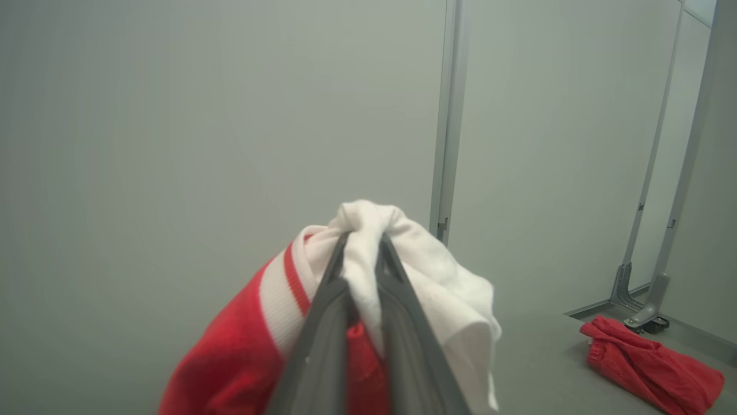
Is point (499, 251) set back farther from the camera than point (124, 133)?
Yep.
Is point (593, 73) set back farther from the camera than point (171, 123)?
Yep.
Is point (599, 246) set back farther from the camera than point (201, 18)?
Yep.
